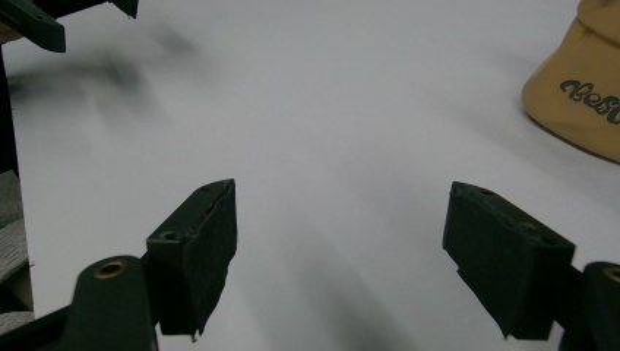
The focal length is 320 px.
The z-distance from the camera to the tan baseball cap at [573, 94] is 6 inches.
